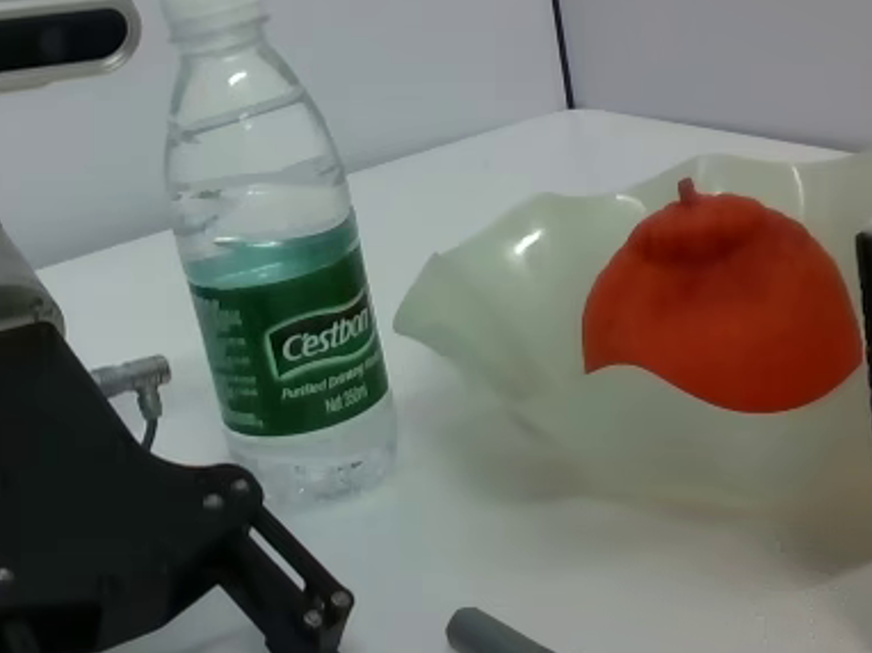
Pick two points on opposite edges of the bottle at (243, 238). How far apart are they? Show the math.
True size ~ 5.7 cm
Edge pixels: (181, 252), (353, 215)
Apparent size = sqrt((353 - 181)**2 + (252 - 215)**2) = 176 px
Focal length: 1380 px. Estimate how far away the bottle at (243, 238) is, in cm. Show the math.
Depth = focal length * true size / apparent size = 1380 * 5.7 / 176 = 44.7 cm
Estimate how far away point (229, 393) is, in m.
0.461
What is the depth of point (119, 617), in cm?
33.1
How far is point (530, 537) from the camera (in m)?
0.416
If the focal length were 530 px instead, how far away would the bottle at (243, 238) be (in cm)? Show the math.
Depth = focal length * true size / apparent size = 530 * 5.7 / 176 = 17.2 cm
